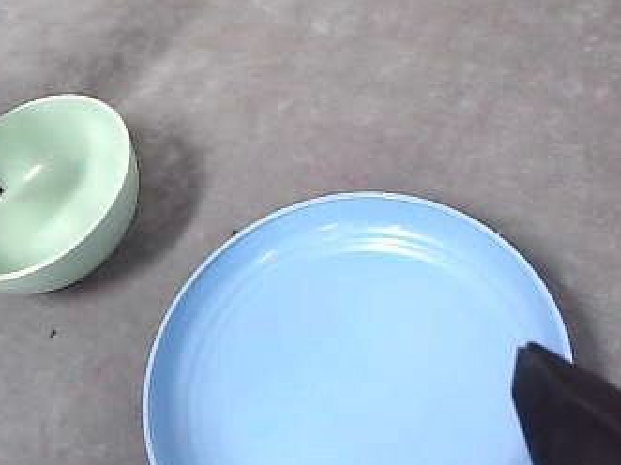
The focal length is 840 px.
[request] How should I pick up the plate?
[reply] Grip it firmly by the rim and keep it level as you lift.
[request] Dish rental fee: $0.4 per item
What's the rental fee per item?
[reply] The rental fee is $0.4 per item.
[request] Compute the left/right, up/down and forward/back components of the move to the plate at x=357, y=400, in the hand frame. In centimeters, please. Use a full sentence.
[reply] Getting the fingertips onto the plate at x=357, y=400 requires moving 7.3cm to the right, 17.5cm down and 22.9cm forward.
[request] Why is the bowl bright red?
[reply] It's pale green, not red.
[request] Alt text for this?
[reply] A blue plate and a pale green bowl sit on a grey surface.
